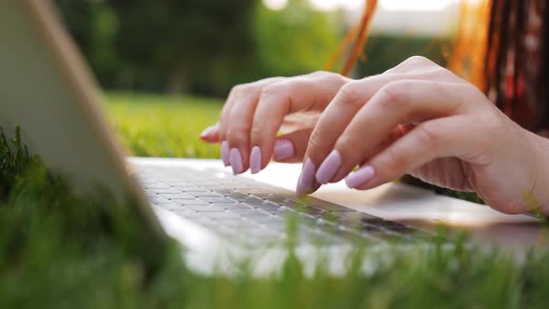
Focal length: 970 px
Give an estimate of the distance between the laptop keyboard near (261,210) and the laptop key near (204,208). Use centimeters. approximately 2.6cm
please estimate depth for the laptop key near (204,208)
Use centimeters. approximately 43.8cm
